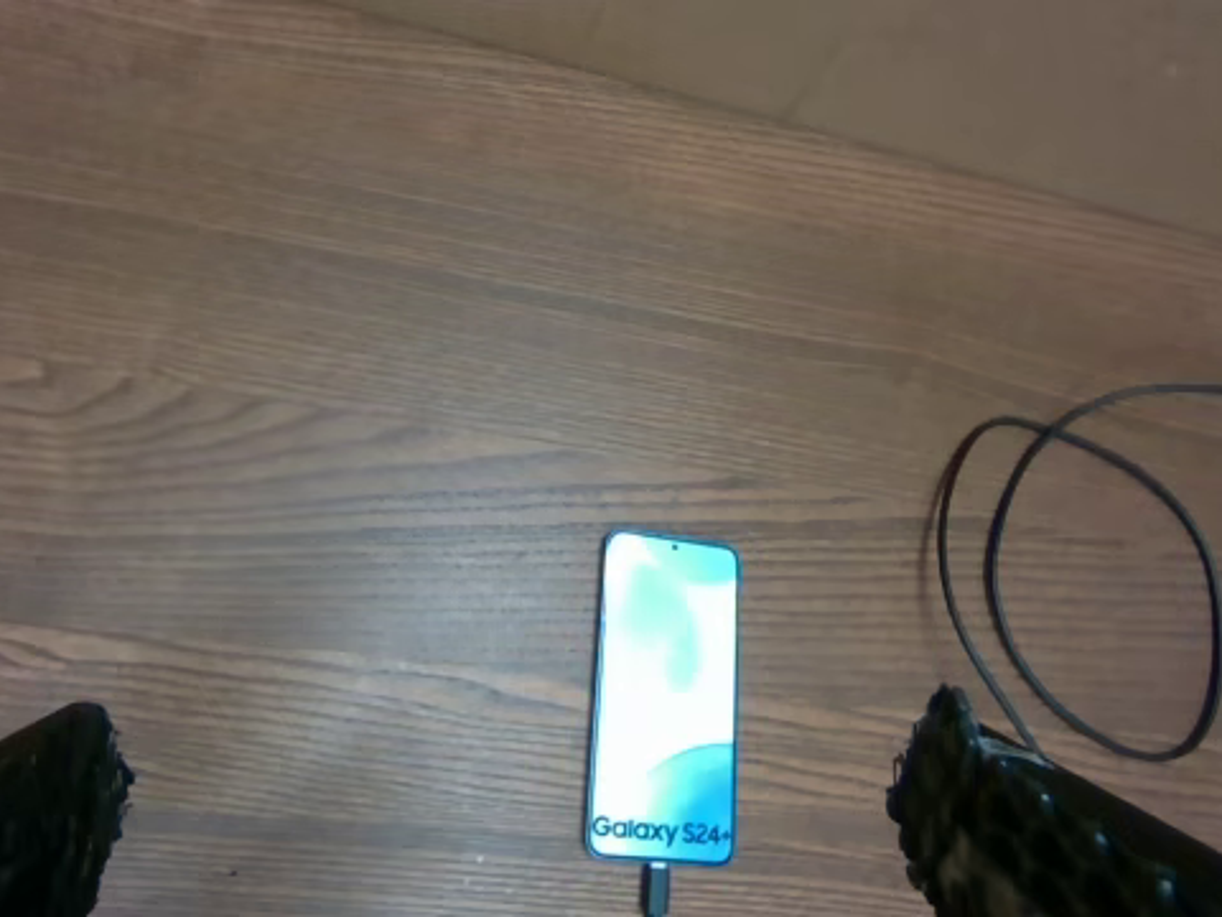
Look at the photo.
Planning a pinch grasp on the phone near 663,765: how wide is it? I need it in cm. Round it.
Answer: 8 centimetres
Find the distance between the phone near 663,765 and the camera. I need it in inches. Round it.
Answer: 16 inches, roughly.
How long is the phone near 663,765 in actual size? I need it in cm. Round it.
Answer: I'd guess 16 centimetres.
